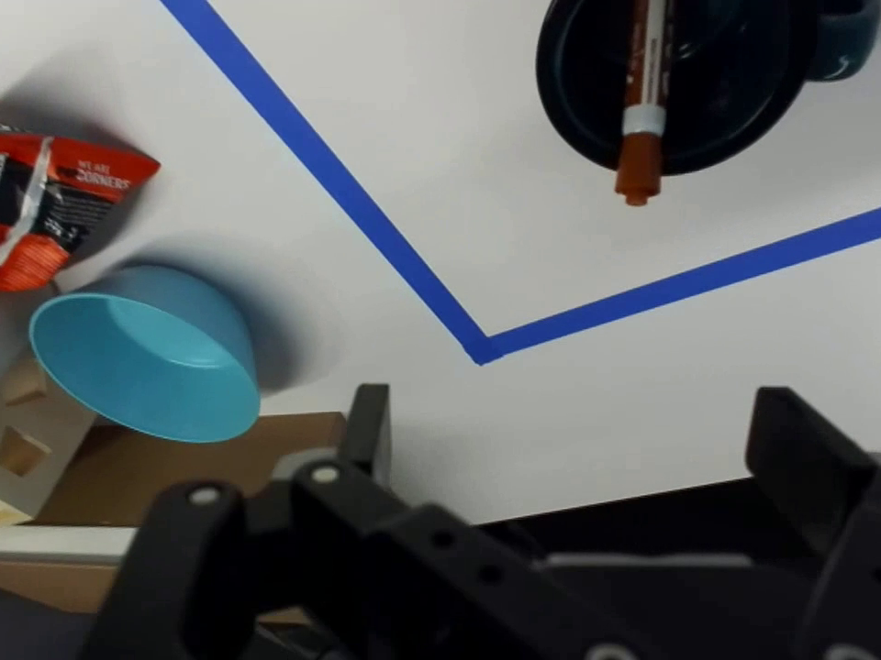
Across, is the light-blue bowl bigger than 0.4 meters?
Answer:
nope
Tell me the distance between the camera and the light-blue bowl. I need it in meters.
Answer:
0.592 meters or so.
